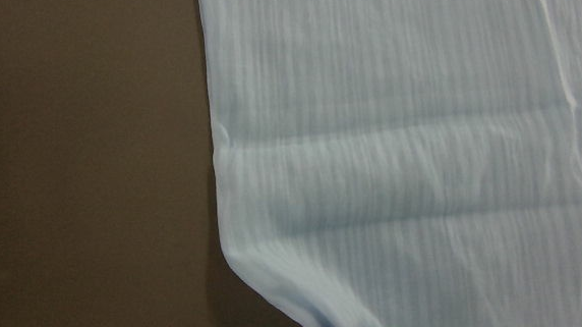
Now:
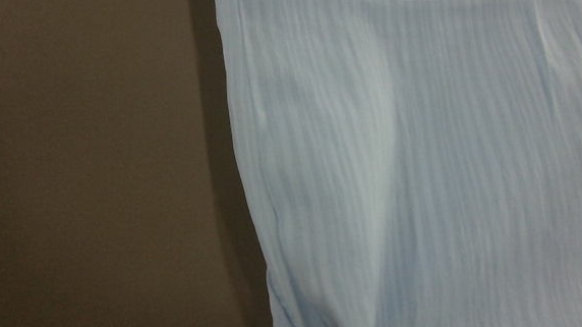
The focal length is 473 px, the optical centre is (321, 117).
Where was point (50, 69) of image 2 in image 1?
out of view
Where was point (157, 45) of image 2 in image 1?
out of view
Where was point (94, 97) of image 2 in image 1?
out of view
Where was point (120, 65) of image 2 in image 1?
out of view
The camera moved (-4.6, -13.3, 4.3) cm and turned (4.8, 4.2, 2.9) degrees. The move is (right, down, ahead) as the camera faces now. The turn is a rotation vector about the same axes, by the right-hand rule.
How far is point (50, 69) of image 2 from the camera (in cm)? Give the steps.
Same point in image 1: out of view, so can't triangulate
Estimated depth ≈ 19.7 cm
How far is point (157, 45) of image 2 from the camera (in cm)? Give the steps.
Same point in image 1: out of view, so can't triangulate
Estimated depth ≈ 20.6 cm
